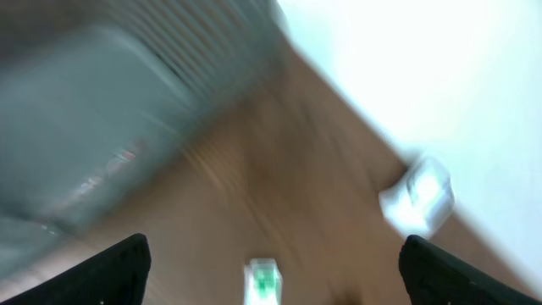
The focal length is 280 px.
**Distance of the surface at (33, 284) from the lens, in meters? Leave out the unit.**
0.359

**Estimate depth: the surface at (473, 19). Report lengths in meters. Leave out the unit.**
0.386

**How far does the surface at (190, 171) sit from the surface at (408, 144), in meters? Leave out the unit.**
0.456

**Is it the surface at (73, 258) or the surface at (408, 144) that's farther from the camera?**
surface at (408, 144)

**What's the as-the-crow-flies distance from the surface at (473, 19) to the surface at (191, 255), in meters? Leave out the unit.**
0.546

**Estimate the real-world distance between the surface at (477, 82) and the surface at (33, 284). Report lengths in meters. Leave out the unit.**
0.702

